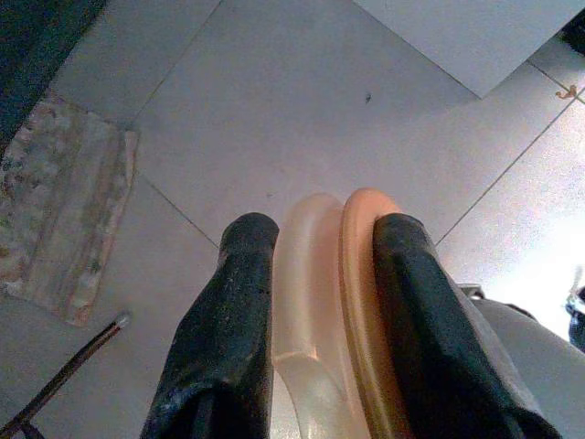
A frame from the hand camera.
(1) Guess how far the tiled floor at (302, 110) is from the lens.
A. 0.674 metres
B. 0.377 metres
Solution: A. 0.674 metres
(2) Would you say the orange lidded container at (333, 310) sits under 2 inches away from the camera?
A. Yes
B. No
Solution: B. No
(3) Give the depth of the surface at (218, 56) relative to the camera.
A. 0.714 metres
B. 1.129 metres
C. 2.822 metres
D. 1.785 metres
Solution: A. 0.714 metres
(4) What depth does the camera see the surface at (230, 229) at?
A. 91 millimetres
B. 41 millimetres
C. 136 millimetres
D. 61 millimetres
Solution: A. 91 millimetres
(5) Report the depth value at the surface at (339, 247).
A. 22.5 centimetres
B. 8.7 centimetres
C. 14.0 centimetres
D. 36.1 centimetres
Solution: B. 8.7 centimetres
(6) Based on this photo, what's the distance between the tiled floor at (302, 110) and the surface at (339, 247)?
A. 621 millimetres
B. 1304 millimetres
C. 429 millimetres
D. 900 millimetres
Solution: A. 621 millimetres
